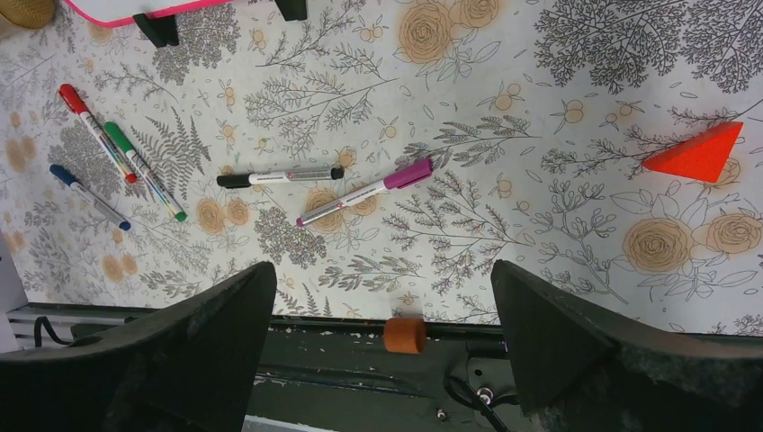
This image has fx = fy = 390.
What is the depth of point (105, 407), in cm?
6.1
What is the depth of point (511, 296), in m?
0.129
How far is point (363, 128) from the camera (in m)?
0.324
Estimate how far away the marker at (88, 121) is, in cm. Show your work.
Physical span ≈ 14.1 cm
Opposite edges: (62, 86), (132, 182)
Span in pixels = √((132 - 62)² + (182 - 86)²) = 119 px
Depth = focal length · physical span / span in pixels = 390 · 14.1 / 119 = 46.2 cm
